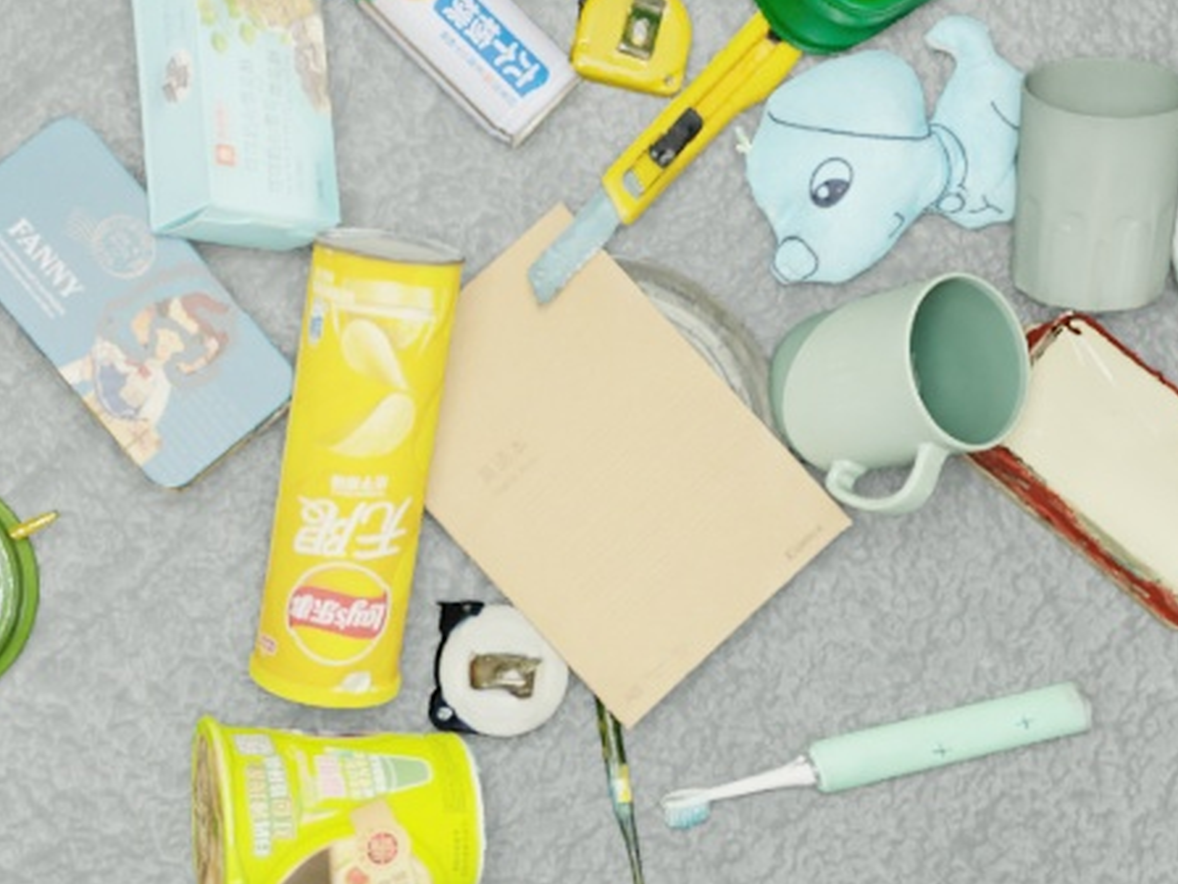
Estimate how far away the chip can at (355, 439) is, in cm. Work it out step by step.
Edge pixels: (391, 237), (319, 707)
Real span parallel to the image plane ~ 21.9 cm
Apparent span = sqrt((391 - 319)**2 + (707 - 237)**2) = 475 px
Focal length ~ 2410 px
Depth = focal length * real span / apparent span = 2410 * 21.9 / 475 = 111.1 cm
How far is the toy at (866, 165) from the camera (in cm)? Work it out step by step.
Edge pixels: (745, 176), (1024, 76)
Real span parallel to the image plane ~ 14.7 cm
Apparent span = sqrt((1024 - 745)**2 + (176 - 76)**2) = 296 px
Depth = focal length * real span / apparent span = 2410 * 14.7 / 296 = 119.7 cm
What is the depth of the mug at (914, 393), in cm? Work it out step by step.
Edge pixels: (769, 393), (1027, 393)
Real span parallel to the image plane ~ 12.4 cm
Apparent span = 1027 - 769 = 258 px
Depth = focal length * real span / apparent span = 2410 * 12.4 / 258 = 115.8 cm
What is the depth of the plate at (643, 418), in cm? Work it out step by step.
Edge pixels: (481, 272), (773, 590)
Real span parallel to the image plane ~ 21.1 cm
Apparent span = sqrt((773 - 481)**2 + (590 - 272)**2) = 432 px
Depth = focal length * real span / apparent span = 2410 * 21.1 / 432 = 117.7 cm
